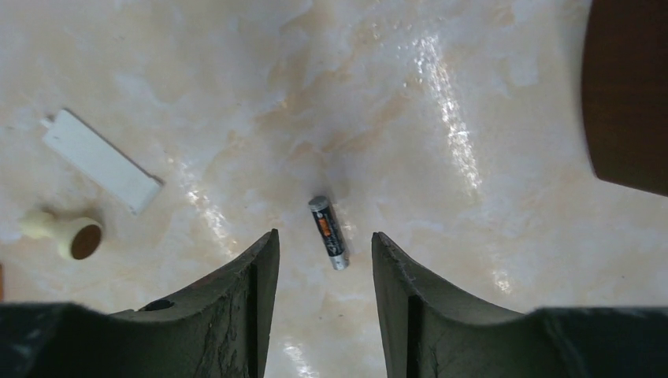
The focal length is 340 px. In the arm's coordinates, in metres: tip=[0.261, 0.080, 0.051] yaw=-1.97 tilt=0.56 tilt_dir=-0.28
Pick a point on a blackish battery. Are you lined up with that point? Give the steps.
Blackish battery: at (318, 204)
Spot straight below the gripper: (330, 211)
Error right in the picture ≈ -0.006 m
Error up in the picture ≈ 0.004 m
Picture right, in the arm's axes = (cos(yaw), sin(yaw)) = (cos(-1.97), sin(-1.97)) = (-0.389, -0.921)
Picture up, in the arm's axes = (-sin(yaw), cos(yaw)) = (0.921, -0.389)
Move = error right × picture right + error up × picture up = -0.006 × (-0.389, -0.921) + 0.004 × (0.921, -0.389) = (0.006, 0.004) m
Goal = tip + move = (0.261, 0.080) + (0.006, 0.004) = (0.267, 0.084) m
Distance to move = √(0.006² + 0.004²) = 0.007 m
Lined up (within 0.02 m)? 0.007 < 0.02, so yes
